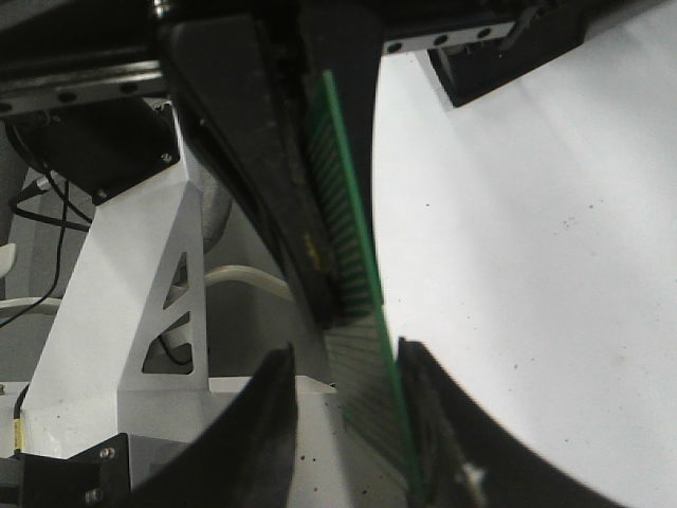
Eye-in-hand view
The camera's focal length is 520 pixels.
Query: For this image, determine the depth of pixel (584, 66). Report lengths in mm.
Result: roughly 347mm
Query: Give the depth of pixel (332, 330) relative to the camera. Report lengths in mm.
Result: roughly 128mm
Query: Which object lies further away from the lens, pixel (597, 352) or pixel (31, 96)?
Result: pixel (597, 352)
Query: Pixel (584, 66) from pixel (332, 330), distance? Report lengths in mm.
Result: roughly 307mm
Query: i need the depth for pixel (180, 365)
Report lengths in mm.
Result: roughly 555mm
